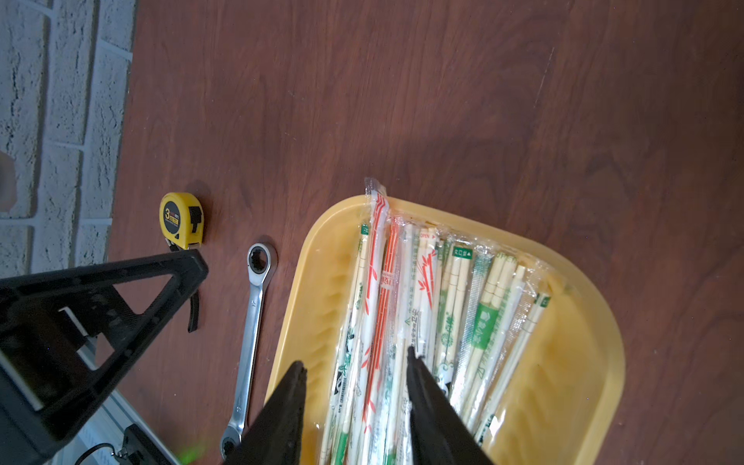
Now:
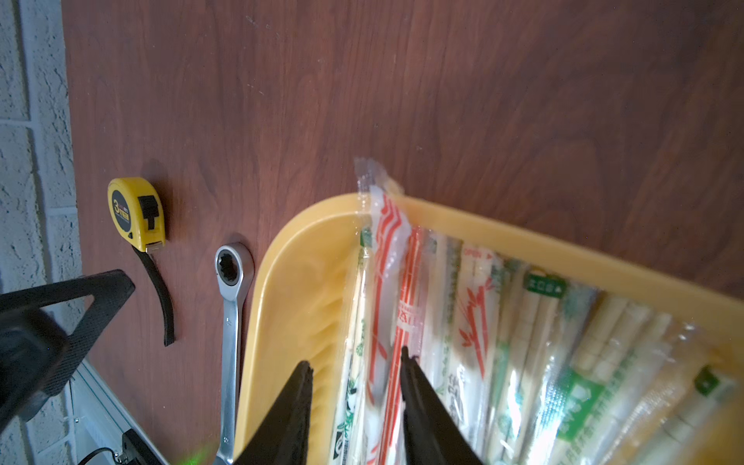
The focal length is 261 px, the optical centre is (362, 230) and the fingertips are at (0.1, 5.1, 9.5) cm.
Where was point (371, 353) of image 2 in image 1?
[364, 307]
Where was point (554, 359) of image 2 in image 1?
[471, 298]
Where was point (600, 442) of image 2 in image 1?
[497, 346]
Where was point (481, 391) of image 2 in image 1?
[431, 321]
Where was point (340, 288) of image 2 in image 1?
[344, 268]
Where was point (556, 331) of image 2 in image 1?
[471, 280]
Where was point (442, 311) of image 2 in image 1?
[409, 272]
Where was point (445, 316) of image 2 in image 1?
[410, 275]
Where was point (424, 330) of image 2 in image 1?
[398, 286]
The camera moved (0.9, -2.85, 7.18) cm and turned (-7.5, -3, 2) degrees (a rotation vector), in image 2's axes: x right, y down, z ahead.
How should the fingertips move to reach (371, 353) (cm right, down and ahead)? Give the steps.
Match in image 1: (364, 307)
Lens distortion: small
Without the rotation = (364, 307) rotated by (7.5, 3, -2) degrees = (379, 271)
Shift in y = 271 − 353 = -82 px
Pixels from centre = 271 − 230 = 41 px
Depth = (focal length × move down − pixels from centre × move ahead) / shift = (261 × (-2.85) − 41 × 7.18) / (-82) = (-743.85 − 294.38) / (-82) = -1038.23 / (-82) = 12.7 cm
Right of the camera ≈ 0.4 cm
Down from the camera ≈ 5.6 cm
Offset = (right, down, depth) − fingertips = (0.4, 5.6, 12.7) − (0.1, 5.1, 9.5) = (0.3, 0.5, 3.2) cm
Would closing now pinch that exact spot? no
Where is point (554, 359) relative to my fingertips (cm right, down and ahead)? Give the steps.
Match in image 1: (471, 298)
Lens distortion: small
Without the rotation = (471, 298) rotated by (7.5, 3, -2) degrees = (486, 260)
Shift in y = 260 − 359 = -99 px
Pixels from centre = 260 − 230 = 30 px
Depth = (focal length × move down − pixels from centre × move ahead) / shift = (261 × (-2.85) − 30 × 7.18) / (-99) = (-743.85 − 215.4) / (-99) = -959.25 / (-99) = 9.7 cm
Right of the camera ≈ 7.2 cm
Down from the camera ≈ 4.5 cm
Offset = (right, down, depth) − fingertips = (7.2, 4.5, 9.7) − (0.1, 5.1, 9.5) = (7.1, -0.6, 0.2) cm
Would closing now pinch that exact spot? no
